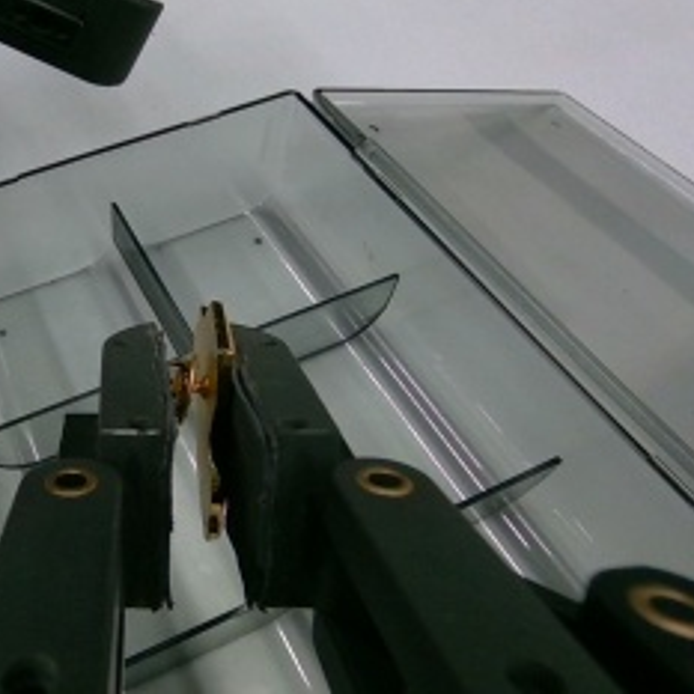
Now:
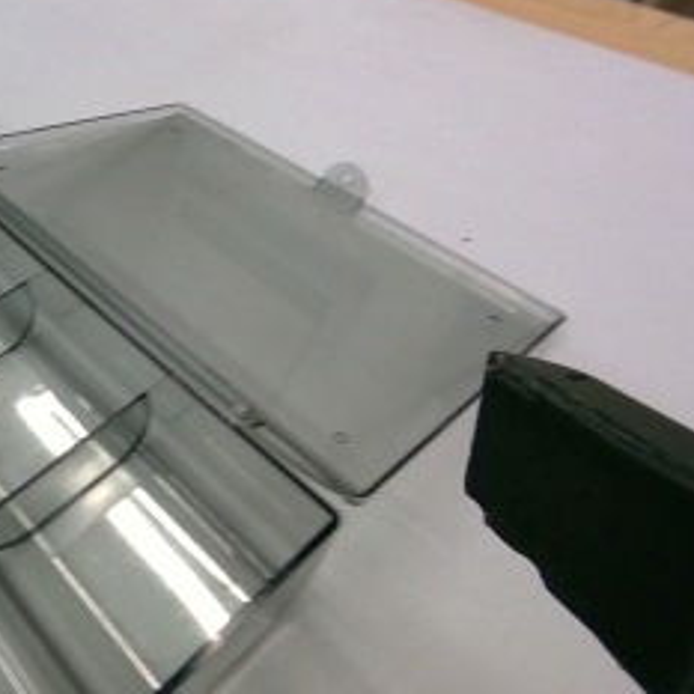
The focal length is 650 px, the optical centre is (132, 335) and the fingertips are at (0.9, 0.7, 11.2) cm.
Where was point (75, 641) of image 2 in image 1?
out of view
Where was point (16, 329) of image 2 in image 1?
[360, 321]
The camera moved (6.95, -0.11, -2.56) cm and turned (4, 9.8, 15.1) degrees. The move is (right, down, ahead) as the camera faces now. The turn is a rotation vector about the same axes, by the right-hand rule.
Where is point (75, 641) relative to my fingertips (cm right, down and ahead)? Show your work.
Same point in image 1: out of view, so can't triangulate
Depth by eye ≈ 16.3 cm
Right of the camera = (x − centre x) × depth ÷ focal length = (75 − 132) × 16.3 ÷ 650 = -1.4 cm
Down from the camera = (y − centre y) × depth ÷ focal length = (641 − 335) × 16.3 ÷ 650 = 7.7 cm
Offset = (right, down, depth) − fingertips = (-1.4, 7.7, 16.3) − (0.9, 0.7, 11.2) = (-2.3, 7.0, 5.1) cm
Would closing now pinch that exact spot? no
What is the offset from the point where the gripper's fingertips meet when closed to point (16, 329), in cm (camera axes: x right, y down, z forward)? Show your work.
Same point in image 1: (360, 321)
Lens distortion: small
Without the rotation = (360, 321) rotated by (-4, -9.8, -15.1) degrees = (237, 323)
Disparity in x = 237 − 16 = 221 px
Pixels from centre = 237 − 132 = 105 px
Depth = (focal length × move right − pixels from centre × move ahead) ÷ disparity = (650 × 6.95 − 105 × (-2.56)) ÷ 221 = (4517.5 − (-268.8)) ÷ 221 = 4786.3 ÷ 221 = 21.7 cm
Right of the camera = (x − centre x) × depth ÷ focal length = (16 − 132) × 21.7 ÷ 650 = -3.9 cm
Down from the camera = (y − centre y) × depth ÷ focal length = (329 − 335) × 21.7 ÷ 650 = -0.2 cm
Offset = (right, down, depth) − fingertips = (-3.9, -0.2, 21.7) − (0.9, 0.7, 11.2) = (-4.8, -0.9, 10.5) cm
Would closing now pinch that exact spot? no
